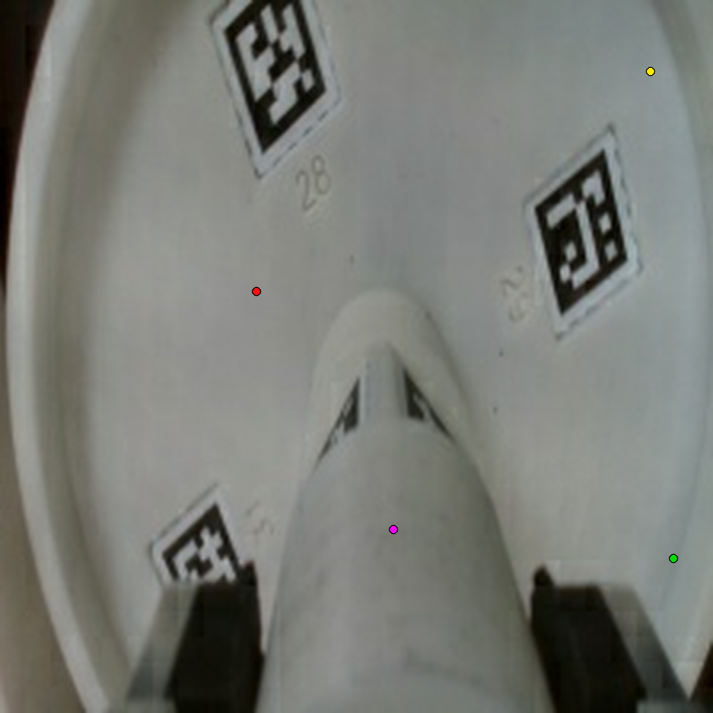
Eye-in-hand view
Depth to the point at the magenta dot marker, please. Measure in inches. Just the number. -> 2.8
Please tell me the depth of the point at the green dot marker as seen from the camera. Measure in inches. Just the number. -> 6.1
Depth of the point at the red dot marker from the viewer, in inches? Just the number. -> 5.7
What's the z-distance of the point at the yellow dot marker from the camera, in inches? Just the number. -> 5.3
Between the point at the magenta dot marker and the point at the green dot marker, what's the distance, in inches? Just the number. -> 4.9
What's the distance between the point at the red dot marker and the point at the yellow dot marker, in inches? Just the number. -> 4.4
